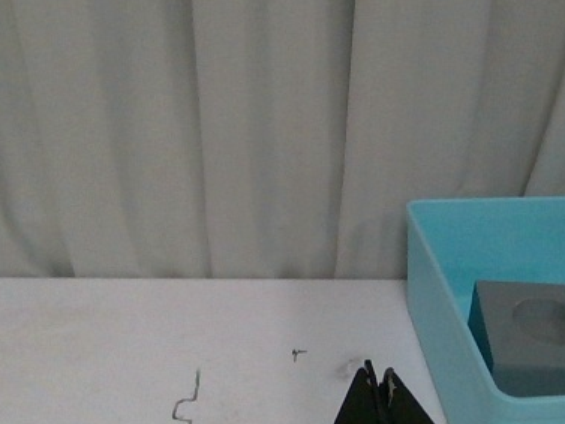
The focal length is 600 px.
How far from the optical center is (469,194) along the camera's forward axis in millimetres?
534

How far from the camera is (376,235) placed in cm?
55.2

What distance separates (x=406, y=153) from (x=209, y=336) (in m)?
0.229

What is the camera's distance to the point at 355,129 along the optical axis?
0.486 metres

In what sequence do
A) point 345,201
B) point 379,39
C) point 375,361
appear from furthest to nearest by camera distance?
point 345,201 > point 375,361 > point 379,39

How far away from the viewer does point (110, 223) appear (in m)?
0.554

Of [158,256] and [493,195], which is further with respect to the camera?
[158,256]

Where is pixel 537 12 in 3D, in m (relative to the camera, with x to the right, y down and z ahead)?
(0.193, -0.151, 0.452)

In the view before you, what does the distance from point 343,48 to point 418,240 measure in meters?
0.159

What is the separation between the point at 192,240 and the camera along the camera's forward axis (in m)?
0.568

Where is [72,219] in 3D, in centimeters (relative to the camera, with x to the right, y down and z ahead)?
(-19.0, 0.7, 55.2)

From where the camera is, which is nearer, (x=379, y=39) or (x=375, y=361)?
(x=379, y=39)

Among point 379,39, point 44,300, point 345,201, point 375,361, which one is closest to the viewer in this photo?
point 379,39

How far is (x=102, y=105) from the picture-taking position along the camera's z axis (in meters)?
0.484

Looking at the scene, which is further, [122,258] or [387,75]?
[122,258]

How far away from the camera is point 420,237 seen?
0.455 m

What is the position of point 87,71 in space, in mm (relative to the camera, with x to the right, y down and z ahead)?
(-148, -107, 468)

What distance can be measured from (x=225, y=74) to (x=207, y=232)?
157 millimetres

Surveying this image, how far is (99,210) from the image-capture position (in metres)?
0.544

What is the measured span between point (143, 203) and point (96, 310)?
0.109m

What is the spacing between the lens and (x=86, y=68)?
468 mm

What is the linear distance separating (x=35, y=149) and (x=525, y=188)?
0.429m

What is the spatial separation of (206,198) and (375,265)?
174 millimetres
